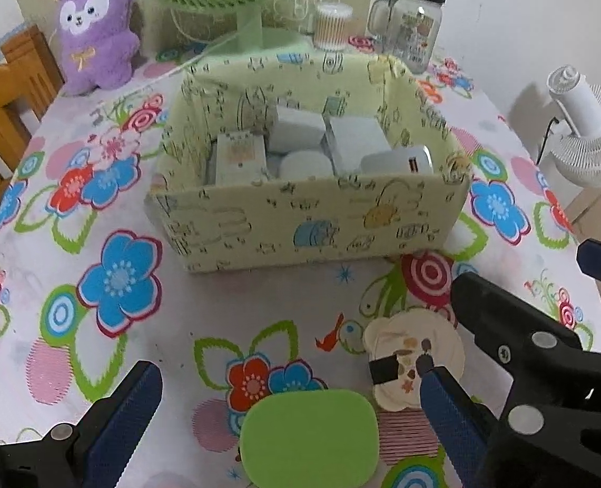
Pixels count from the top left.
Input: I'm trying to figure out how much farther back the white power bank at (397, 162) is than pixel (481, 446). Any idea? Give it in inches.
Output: 5.5
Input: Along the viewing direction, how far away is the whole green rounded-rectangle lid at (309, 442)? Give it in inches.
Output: 7.2
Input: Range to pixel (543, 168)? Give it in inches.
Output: 35.9
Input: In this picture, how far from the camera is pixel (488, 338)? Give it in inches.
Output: 3.2
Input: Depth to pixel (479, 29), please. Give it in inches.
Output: 19.3
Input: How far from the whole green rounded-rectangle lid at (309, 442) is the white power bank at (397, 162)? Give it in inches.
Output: 7.6
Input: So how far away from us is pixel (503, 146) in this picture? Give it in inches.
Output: 14.4
